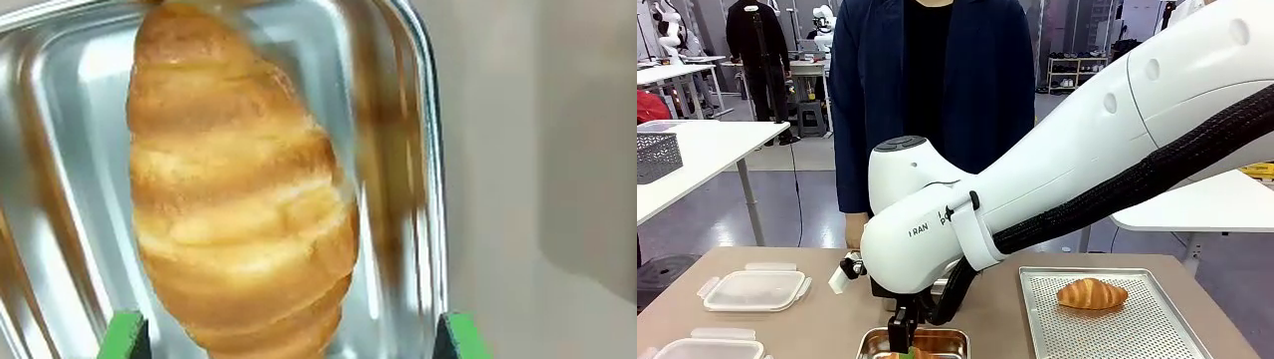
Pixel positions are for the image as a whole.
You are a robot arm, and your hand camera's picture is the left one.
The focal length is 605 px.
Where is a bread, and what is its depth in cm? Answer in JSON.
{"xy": [237, 196], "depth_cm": 16.0}
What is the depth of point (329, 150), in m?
0.172
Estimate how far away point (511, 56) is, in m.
0.195
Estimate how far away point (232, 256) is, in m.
0.163
